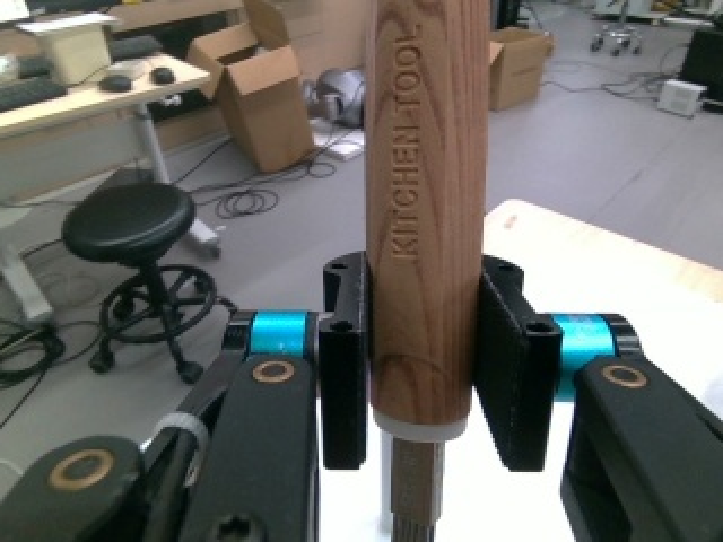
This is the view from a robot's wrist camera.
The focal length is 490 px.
(1) Find the wooden handle and give the pixel.
Solution: (428, 204)
(2) I'd like the distance from the camera to the point at (222, 276). Report lengths in m.
Solution: 1.77
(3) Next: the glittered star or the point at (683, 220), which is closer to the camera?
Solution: can't see any glittered star
